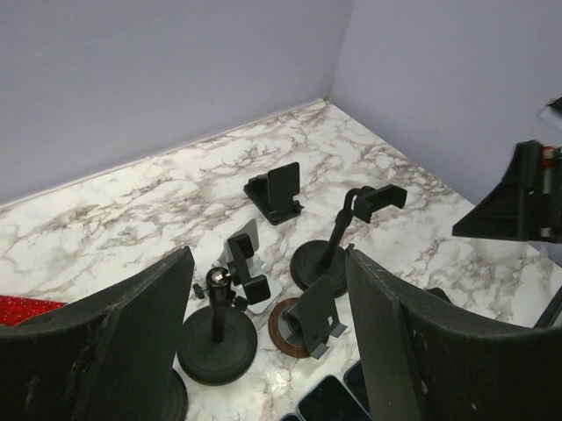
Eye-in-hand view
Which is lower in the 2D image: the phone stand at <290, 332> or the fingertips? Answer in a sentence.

The phone stand at <290, 332> is lower in the 2D image.

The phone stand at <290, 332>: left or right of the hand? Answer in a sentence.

Aligning the TCP with the phone stand at <290, 332> requires a shift to the right.

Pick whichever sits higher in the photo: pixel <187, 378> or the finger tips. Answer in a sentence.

The finger tips are higher in the photo.

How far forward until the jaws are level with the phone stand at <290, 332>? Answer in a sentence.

The forward distance from the fingertips along the gripper's axis to the phone stand at <290, 332> is 0.109 meters.

